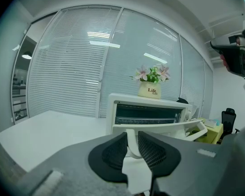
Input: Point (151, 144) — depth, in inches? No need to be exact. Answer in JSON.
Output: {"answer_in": 3}
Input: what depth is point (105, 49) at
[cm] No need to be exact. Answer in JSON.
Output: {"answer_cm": 60}
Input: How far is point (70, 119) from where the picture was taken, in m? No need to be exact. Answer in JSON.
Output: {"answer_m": 0.50}
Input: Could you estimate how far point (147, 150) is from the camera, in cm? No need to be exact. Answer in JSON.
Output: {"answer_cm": 8}
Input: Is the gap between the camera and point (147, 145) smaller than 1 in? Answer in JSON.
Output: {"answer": false}
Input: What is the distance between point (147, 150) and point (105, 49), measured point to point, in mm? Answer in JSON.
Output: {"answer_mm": 806}
